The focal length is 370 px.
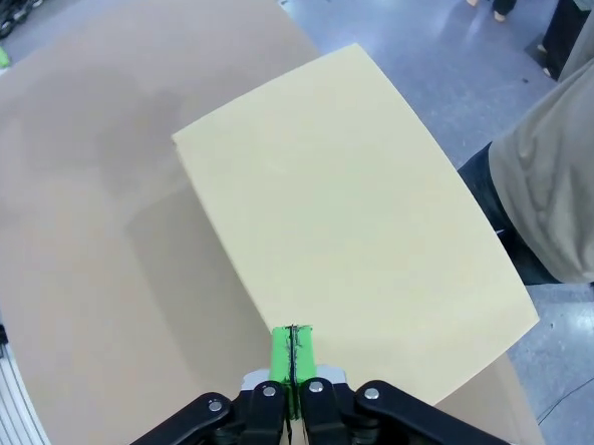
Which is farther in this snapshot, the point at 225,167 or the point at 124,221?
the point at 124,221

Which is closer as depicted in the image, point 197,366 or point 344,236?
point 344,236

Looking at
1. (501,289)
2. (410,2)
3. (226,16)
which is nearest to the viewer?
(501,289)

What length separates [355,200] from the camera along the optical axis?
0.289 metres

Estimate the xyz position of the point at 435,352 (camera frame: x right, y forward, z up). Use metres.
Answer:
(0.105, 0.251, -0.097)

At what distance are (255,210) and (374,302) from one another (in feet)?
0.396

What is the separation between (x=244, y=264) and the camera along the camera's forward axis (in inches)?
11.44

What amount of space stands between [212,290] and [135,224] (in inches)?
5.70

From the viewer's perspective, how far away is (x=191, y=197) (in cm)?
45.3

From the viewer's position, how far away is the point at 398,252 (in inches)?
10.79

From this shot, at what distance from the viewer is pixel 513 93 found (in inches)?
51.56

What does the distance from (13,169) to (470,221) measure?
2.369 feet

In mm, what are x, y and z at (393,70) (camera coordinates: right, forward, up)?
(401, 1395, 630)

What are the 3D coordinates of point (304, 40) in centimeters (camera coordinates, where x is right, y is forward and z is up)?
(1.2, 49.5, 26.8)

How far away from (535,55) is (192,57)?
1.617m

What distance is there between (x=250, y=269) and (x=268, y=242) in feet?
0.086

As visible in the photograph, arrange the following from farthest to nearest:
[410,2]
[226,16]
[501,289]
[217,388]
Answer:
1. [410,2]
2. [226,16]
3. [217,388]
4. [501,289]

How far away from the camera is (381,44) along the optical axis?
4.722 feet

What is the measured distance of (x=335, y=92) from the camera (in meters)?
0.315

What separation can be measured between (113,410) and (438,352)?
402 mm

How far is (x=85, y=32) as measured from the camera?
1.981ft

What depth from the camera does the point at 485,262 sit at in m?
0.264

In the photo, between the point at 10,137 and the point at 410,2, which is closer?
the point at 10,137
